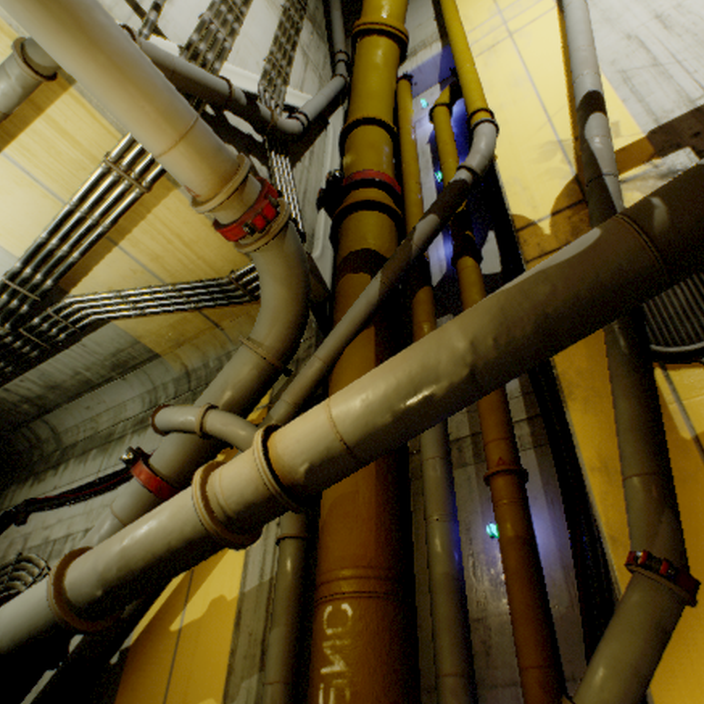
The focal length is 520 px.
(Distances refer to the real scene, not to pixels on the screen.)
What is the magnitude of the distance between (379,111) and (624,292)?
648 cm

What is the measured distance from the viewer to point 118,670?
15.4ft

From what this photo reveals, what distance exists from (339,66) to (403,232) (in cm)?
445

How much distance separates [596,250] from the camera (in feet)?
8.91

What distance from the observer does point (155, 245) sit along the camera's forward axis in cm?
551

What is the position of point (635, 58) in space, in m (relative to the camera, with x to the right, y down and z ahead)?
(3.00, -3.09, 5.42)

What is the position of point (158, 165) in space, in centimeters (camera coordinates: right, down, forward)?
(-171, -166, 466)

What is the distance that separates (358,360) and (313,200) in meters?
3.05

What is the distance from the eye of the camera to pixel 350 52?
35.9 ft

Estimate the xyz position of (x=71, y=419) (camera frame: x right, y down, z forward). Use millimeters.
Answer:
(-4278, 1035, 7984)

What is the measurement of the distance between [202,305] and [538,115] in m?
4.40

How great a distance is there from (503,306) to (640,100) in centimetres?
366

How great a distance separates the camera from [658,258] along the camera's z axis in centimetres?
261

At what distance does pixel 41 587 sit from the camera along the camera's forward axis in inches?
155

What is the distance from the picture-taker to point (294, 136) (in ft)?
20.8

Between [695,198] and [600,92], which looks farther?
[600,92]

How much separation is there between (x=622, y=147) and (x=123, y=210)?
15.6 ft

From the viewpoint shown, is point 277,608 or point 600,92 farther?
point 600,92

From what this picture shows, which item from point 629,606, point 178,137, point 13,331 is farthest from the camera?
point 13,331

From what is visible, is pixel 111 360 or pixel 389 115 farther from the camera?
pixel 389 115

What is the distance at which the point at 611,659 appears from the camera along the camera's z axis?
235 cm

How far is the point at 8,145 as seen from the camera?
471 cm

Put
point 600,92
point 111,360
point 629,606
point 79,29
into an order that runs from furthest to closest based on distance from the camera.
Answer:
point 111,360 > point 600,92 > point 79,29 > point 629,606
